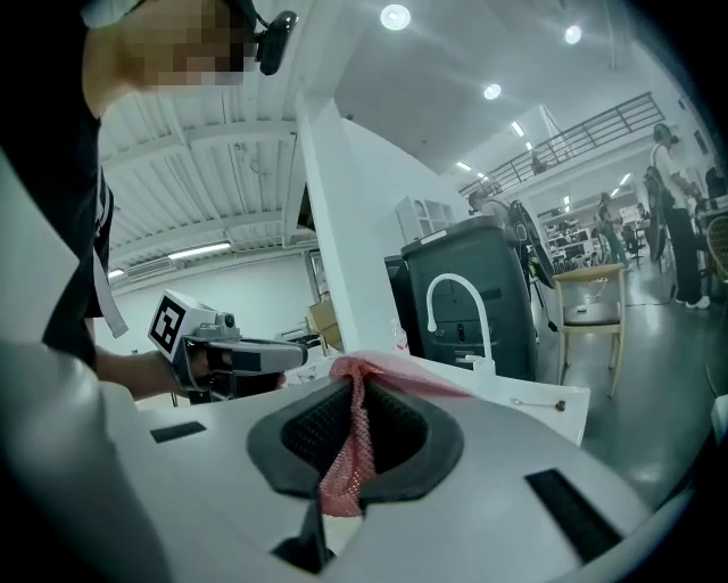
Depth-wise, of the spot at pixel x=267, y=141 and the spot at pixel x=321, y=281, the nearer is the spot at pixel x=267, y=141.
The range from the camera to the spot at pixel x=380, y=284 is 2.7 ft.
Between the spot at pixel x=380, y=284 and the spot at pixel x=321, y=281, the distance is 6.0 ft.
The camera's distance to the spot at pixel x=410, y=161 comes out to 8.5 ft.
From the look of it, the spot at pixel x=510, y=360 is 2.0 ft from the camera.
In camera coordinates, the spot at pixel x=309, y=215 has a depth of 9.7 ft.
